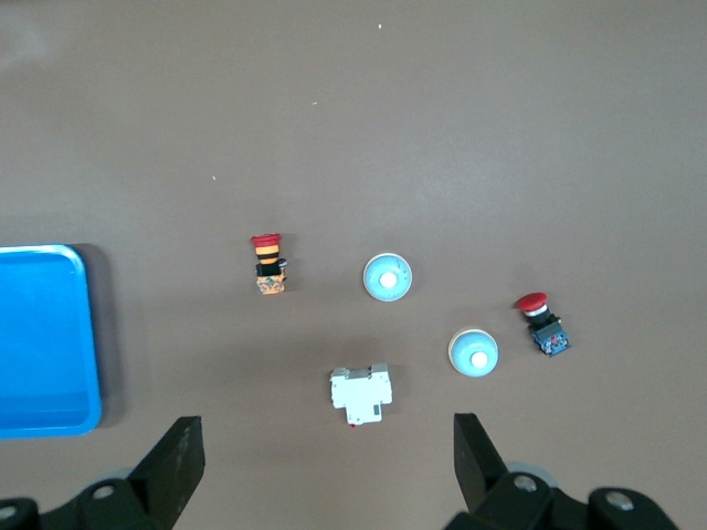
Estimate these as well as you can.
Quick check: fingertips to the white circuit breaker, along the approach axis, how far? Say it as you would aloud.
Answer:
thirty-eight centimetres
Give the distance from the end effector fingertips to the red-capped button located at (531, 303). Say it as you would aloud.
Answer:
forty-five centimetres
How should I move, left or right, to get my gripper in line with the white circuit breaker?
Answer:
right
